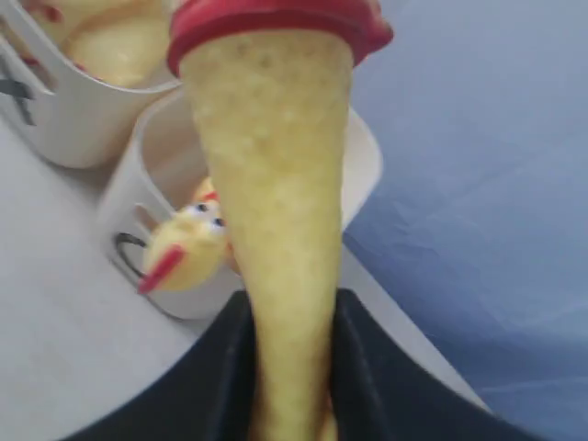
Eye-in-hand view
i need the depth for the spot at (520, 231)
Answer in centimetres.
It's 59.8 cm away.
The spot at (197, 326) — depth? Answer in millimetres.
That's 437 mm.
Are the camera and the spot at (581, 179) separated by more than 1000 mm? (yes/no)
No
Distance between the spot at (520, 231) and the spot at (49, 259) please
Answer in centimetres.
I'd say 54.7 cm.
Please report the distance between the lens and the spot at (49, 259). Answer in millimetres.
Roughly 392 mm.
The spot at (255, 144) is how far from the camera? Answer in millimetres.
Roughly 84 mm from the viewpoint.
